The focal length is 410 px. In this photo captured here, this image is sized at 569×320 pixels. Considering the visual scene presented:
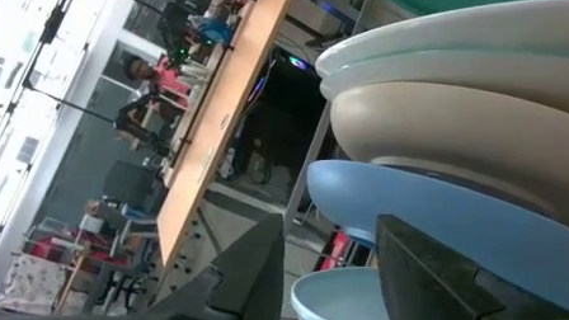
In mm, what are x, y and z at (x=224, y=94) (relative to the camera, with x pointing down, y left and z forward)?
(-340, 313, 2147)

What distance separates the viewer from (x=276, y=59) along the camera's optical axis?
253.9cm

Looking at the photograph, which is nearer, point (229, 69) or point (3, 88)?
point (229, 69)

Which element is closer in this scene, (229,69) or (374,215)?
(374,215)

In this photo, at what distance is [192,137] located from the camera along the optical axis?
7.953 ft

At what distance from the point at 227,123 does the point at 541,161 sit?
1.708m

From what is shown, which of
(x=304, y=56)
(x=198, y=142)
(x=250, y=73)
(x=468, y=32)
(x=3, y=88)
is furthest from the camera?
(x=3, y=88)

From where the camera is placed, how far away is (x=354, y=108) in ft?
0.831

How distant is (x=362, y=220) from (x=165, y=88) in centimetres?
287.8

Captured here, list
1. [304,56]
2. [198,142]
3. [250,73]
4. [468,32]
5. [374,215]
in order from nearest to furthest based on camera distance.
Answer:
[468,32] < [374,215] < [250,73] < [198,142] < [304,56]

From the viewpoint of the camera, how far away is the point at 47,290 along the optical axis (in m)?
3.985

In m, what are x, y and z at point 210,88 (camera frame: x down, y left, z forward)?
(-0.442, 0.456, 2.543)

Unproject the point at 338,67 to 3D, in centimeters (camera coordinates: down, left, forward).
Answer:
(-5.8, -3.4, 25.8)

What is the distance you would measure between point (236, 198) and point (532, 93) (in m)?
2.063

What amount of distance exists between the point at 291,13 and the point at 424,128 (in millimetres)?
2984

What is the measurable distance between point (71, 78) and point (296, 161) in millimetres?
2480

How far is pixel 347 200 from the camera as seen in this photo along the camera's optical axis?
0.228m

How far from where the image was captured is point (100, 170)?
13.178 ft

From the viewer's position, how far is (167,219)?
212.7cm

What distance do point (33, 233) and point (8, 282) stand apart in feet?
1.643

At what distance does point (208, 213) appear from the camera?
13.291 ft

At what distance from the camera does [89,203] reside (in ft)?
13.239
